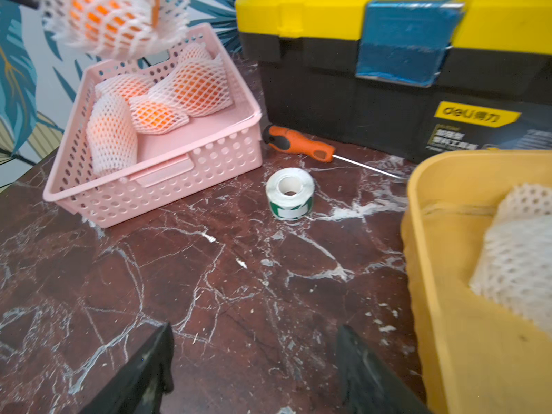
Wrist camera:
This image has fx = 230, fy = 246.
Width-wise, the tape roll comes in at 5.1 centimeters.
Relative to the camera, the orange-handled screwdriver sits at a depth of 31.0 centimeters.
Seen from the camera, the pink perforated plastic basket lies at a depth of 26.6 centimeters.
